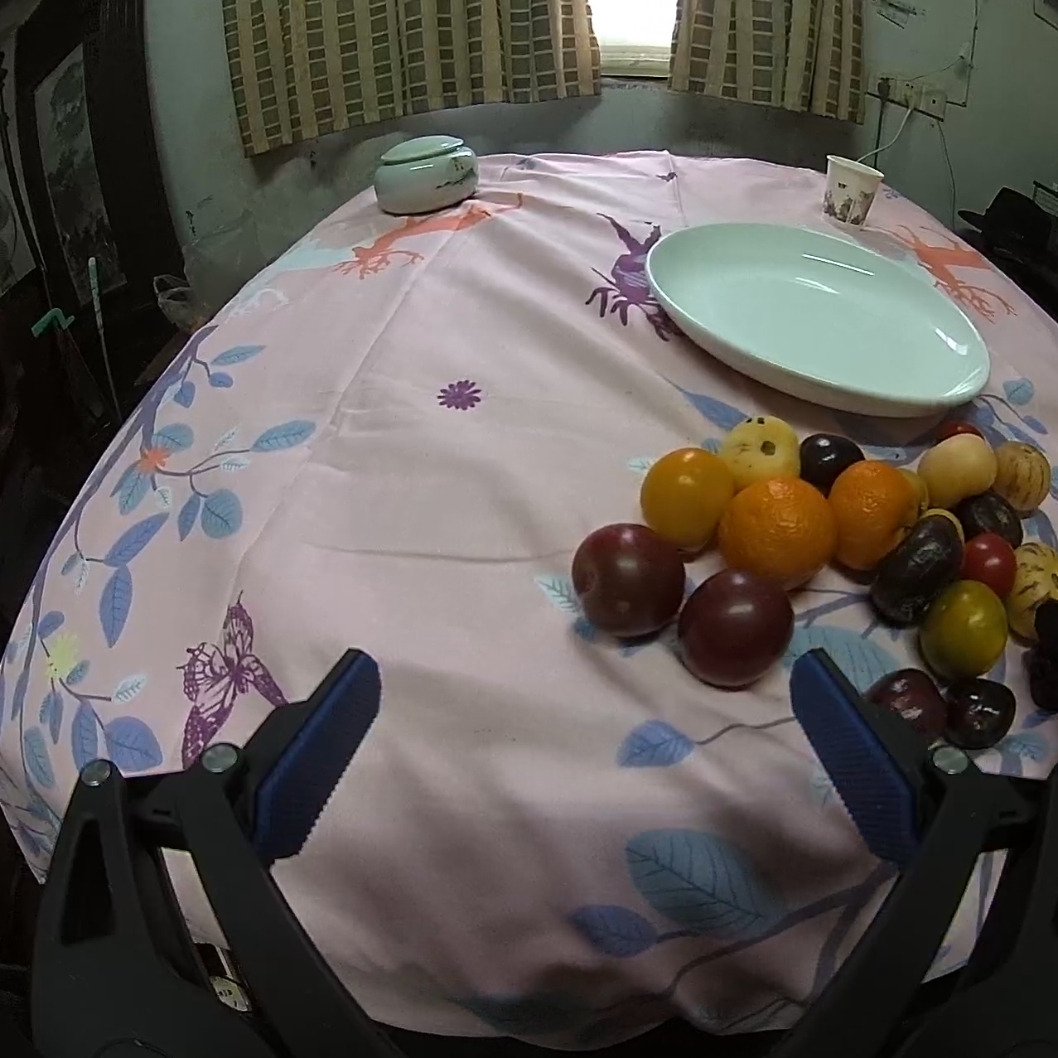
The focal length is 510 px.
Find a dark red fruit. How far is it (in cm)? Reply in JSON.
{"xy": [626, 573], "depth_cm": 16.4}
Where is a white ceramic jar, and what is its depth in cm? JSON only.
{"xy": [428, 173], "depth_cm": 49.3}
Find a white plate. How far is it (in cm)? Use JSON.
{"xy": [833, 323], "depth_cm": 32.0}
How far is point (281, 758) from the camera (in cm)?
6.6
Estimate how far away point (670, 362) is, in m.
0.289
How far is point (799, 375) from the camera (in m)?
0.230
